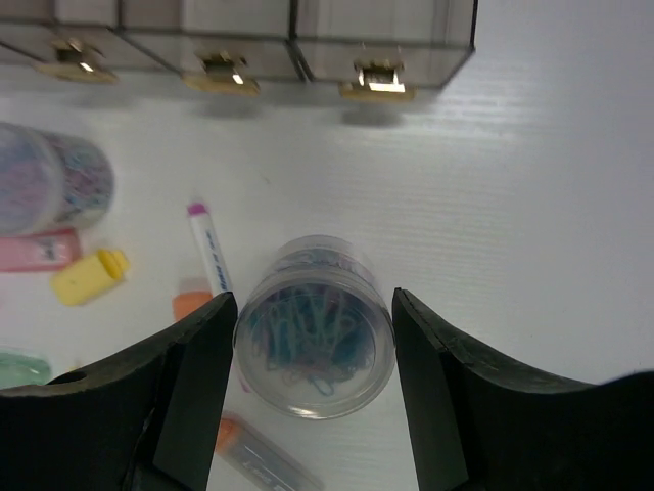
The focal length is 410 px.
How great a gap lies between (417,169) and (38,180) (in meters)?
0.206

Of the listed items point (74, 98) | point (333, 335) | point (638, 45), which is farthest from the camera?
point (74, 98)

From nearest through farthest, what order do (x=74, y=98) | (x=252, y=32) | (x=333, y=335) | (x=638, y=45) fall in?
(x=333, y=335)
(x=252, y=32)
(x=638, y=45)
(x=74, y=98)

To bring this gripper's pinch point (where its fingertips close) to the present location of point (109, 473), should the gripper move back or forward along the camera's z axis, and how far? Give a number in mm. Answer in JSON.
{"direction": "back", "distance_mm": 111}

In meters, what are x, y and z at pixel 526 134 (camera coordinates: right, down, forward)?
(0.115, -0.066, 0.233)

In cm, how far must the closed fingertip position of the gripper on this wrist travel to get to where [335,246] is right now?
10.2

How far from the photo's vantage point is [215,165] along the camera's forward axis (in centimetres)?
24.7

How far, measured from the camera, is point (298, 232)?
0.249 m

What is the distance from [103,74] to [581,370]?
0.325 m

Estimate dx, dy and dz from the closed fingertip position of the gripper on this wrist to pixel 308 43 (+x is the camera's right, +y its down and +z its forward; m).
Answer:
(-0.004, -0.109, 0.027)

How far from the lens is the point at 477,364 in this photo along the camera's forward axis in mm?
78

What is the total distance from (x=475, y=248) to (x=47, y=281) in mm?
276

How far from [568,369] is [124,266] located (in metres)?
0.287

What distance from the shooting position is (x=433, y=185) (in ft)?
0.787

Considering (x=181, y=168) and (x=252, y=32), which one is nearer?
(x=252, y=32)

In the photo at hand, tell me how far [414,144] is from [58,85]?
222mm

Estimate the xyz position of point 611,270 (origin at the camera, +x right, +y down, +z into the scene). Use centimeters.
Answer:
(16.9, 1.3, 23.9)

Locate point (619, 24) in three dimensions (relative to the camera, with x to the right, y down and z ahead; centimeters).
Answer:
(16.1, -12.4, 22.2)

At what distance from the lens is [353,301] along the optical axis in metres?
0.138

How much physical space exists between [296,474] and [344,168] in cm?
20.1

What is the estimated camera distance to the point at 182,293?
259mm

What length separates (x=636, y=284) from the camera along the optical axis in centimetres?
23.9

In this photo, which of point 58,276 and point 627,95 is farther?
point 58,276

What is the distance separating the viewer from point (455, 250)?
244mm

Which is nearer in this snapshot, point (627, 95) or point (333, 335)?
point (333, 335)

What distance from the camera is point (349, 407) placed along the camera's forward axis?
141mm

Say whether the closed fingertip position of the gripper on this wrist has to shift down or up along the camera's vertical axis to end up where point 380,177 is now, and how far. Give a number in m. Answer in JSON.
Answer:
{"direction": "up", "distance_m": 0.062}
